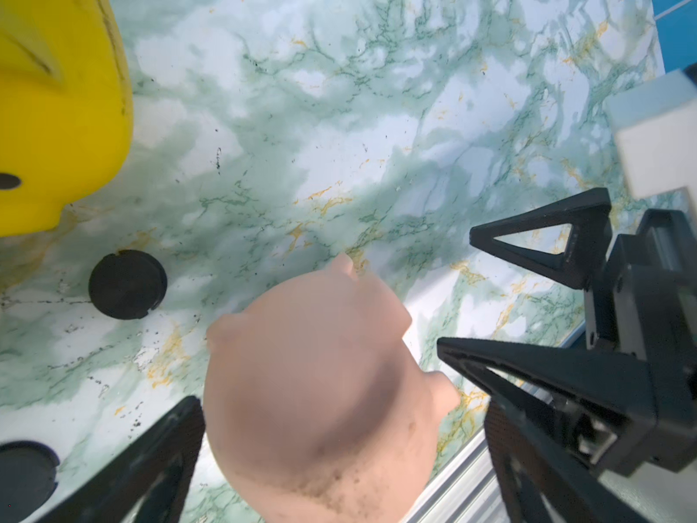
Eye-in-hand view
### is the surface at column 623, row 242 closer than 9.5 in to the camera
yep

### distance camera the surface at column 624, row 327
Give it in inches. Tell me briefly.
Depth: 5.5 in.

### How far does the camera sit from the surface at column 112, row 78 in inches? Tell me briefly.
It's 3.9 in away.

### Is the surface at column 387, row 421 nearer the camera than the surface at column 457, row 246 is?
yep

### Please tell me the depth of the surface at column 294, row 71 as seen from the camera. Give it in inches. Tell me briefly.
The surface at column 294, row 71 sits about 7.4 in away.

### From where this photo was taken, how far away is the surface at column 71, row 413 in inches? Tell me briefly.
6.0 in from the camera.

